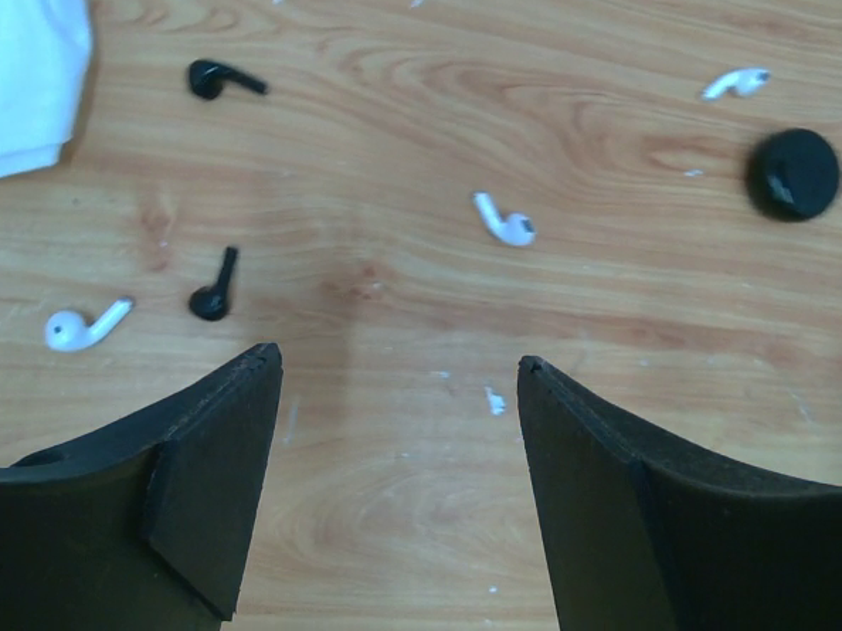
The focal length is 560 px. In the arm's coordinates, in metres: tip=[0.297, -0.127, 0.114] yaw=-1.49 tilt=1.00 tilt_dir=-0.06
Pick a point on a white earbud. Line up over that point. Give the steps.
White earbud: at (68, 333)
Going straight down, the gripper lands at: (348, 360)
Offset right in the image ~ -0.113 m
Offset up in the image ~ 0.007 m
Image right, in the arm's axes = (cos(yaw), sin(yaw)) = (cos(-1.49), sin(-1.49)) = (0.081, -0.997)
Image up, in the arm's axes = (-sin(yaw), cos(yaw)) = (0.997, 0.081)
Move = offset right * image right + offset up * image up = -0.113 * (0.081, -0.997) + 0.007 * (0.997, 0.081) = (-0.002, 0.113) m
Target = tip + move = (0.297, -0.127) + (-0.002, 0.113) = (0.295, -0.014) m
Length of the move = sqrt((-0.002)**2 + 0.113**2) = 0.113 m
Lined up before the move (within 0.02 m)? 0.113 >= 0.02, so no
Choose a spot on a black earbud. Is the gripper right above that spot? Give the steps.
Black earbud: at (207, 77)
Going straight down, the gripper lands at: (348, 360)
Offset right in the image ~ -0.066 m
Offset up in the image ~ 0.116 m
Image right, in the arm's axes = (cos(yaw), sin(yaw)) = (cos(-1.49), sin(-1.49)) = (0.081, -0.997)
Image up, in the arm's axes = (-sin(yaw), cos(yaw)) = (0.997, 0.081)
Move = offset right * image right + offset up * image up = -0.066 * (0.081, -0.997) + 0.116 * (0.997, 0.081) = (0.110, 0.075) m
Target = tip + move = (0.297, -0.127) + (0.110, 0.075) = (0.407, -0.052) m
Length of the move = sqrt(0.110**2 + 0.075**2) = 0.133 m
Lined up (within 0.02 m)? 0.133 >= 0.02, so no
